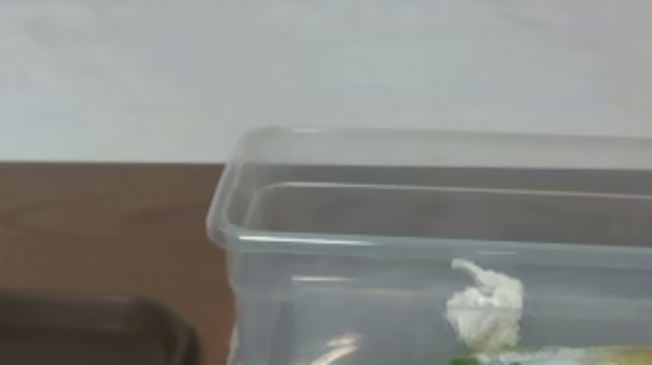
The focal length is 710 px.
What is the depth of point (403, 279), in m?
0.315
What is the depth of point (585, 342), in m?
0.334
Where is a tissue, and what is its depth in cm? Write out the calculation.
Position in the image: (487, 303)
Endpoints: (446, 301), (519, 311)
Apparent size = √((519 - 446)² + (311 - 301)²) = 74 px
True size ≈ 3.5 cm
Depth = focal length × true size / apparent size = 710 × 3.5 / 74 = 33.6 cm
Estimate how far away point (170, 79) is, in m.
0.578
